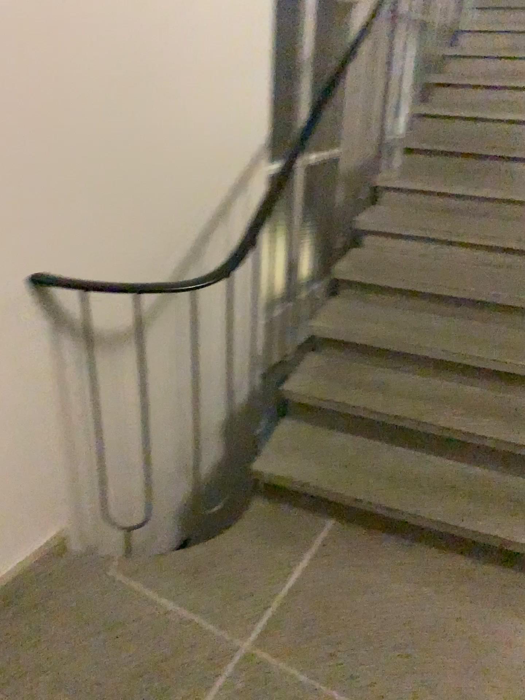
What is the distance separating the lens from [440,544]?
6.41 ft

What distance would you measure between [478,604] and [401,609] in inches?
9.3

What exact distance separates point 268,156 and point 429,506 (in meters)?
1.58

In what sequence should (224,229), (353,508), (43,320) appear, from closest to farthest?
1. (43,320)
2. (353,508)
3. (224,229)

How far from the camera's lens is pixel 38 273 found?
1.54 meters

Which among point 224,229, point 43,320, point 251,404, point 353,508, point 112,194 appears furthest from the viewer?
point 251,404

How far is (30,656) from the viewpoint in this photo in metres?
1.53

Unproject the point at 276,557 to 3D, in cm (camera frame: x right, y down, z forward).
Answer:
(5, 70, 188)

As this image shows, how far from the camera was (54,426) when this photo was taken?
5.71ft

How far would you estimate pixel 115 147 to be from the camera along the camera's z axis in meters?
1.68

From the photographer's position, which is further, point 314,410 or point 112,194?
point 314,410

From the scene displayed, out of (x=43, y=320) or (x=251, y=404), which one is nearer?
(x=43, y=320)

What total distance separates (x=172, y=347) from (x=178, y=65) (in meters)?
0.97

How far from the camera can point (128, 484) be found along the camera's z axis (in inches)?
84.4

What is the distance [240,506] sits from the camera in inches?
115

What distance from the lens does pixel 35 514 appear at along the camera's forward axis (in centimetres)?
176

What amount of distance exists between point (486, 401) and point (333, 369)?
23.6 inches

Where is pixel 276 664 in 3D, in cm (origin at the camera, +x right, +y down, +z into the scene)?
(4, 85, 154)

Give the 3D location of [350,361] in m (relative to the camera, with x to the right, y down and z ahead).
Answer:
(0.37, 0.08, 2.43)

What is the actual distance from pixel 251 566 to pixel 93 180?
4.14ft

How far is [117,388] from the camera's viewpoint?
1.95 meters

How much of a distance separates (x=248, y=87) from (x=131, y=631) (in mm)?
1913

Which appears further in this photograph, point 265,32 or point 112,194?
point 265,32
